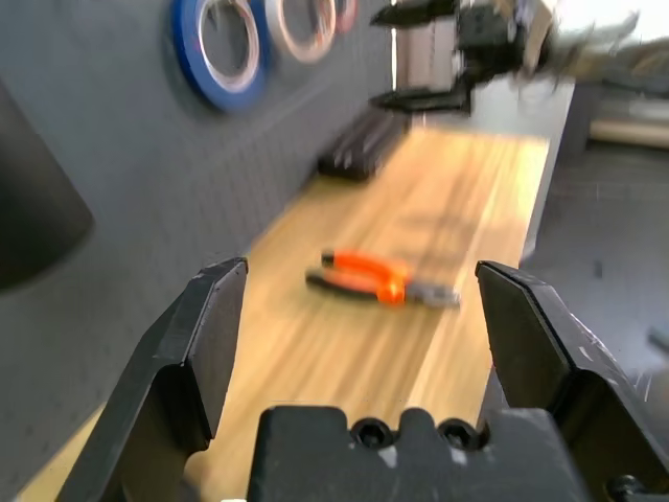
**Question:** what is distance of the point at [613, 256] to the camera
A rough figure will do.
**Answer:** The point at [613, 256] sits about 126 cm away.

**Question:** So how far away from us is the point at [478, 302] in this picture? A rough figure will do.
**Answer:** Roughly 40 cm.

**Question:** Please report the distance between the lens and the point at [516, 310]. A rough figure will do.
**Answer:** It's 10 cm away.

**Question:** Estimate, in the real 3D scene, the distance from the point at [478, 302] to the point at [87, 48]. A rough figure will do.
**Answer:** approx 38 cm

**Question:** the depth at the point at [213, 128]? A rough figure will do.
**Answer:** Around 39 cm.

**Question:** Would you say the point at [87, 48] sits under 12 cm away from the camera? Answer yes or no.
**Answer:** no

